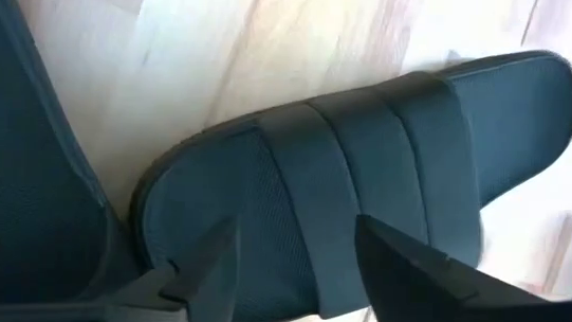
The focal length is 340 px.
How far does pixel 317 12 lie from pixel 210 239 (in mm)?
129

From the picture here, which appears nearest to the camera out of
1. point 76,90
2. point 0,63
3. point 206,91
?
point 0,63

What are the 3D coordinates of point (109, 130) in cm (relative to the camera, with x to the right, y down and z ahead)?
(-7.1, -1.2, 13.7)

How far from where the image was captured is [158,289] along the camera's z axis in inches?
2.34

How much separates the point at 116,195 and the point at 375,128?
11.3cm

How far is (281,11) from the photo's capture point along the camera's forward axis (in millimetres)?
160

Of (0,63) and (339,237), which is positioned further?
(339,237)

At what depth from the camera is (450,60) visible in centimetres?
20.8

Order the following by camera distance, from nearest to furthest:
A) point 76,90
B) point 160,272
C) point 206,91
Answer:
point 160,272 → point 76,90 → point 206,91

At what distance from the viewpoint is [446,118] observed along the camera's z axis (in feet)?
0.524

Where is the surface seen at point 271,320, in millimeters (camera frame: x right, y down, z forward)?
(-7, 69, 149)

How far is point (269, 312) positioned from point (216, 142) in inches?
3.02

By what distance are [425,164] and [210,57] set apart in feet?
0.350

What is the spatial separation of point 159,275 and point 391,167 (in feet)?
0.376

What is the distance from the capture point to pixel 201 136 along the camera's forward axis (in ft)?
0.463

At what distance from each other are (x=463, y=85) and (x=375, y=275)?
0.141 meters

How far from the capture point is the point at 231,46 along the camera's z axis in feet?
0.502

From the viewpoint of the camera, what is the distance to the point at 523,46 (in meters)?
0.232

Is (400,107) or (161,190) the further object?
(400,107)

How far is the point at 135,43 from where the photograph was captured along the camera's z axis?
137 millimetres

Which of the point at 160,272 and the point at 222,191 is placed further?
the point at 222,191

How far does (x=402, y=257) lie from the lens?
0.078 meters

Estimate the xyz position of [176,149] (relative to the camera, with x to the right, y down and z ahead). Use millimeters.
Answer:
(-44, -4, 138)
